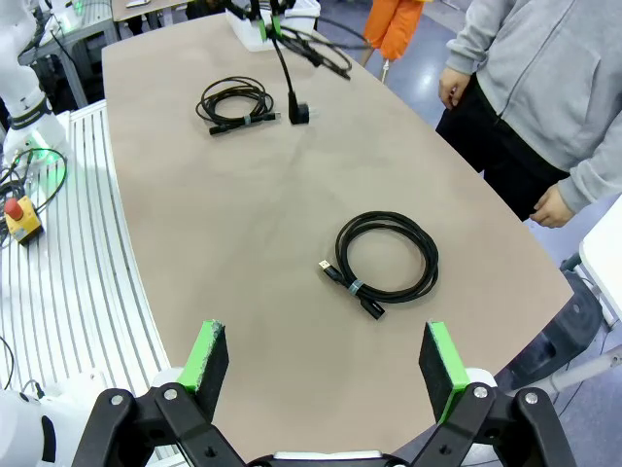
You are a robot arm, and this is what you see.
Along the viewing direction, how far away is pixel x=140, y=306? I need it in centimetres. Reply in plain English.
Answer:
Pixel x=140, y=306 is at a depth of 57 centimetres.
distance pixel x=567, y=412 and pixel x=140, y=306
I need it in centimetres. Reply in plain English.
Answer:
A string stretched from pixel x=567, y=412 to pixel x=140, y=306 would measure 168 centimetres.
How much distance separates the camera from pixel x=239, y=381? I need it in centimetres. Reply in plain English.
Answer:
The z-distance from the camera to pixel x=239, y=381 is 39 centimetres.
